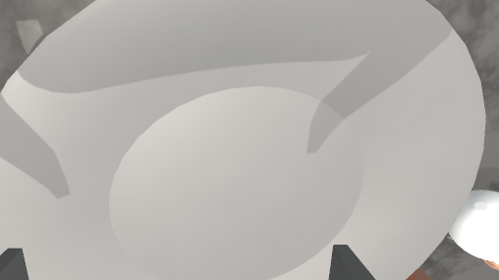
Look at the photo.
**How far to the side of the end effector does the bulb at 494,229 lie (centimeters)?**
That's 15.2 centimetres to the right.

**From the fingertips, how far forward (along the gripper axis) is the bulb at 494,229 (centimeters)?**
Close to 4.8 centimetres.

